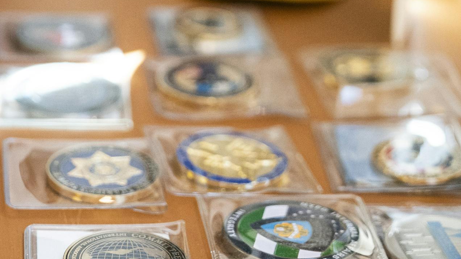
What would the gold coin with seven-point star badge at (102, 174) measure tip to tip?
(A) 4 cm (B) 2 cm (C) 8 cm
(A) 4 cm
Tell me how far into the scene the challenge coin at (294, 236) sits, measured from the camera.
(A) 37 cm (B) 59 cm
(A) 37 cm
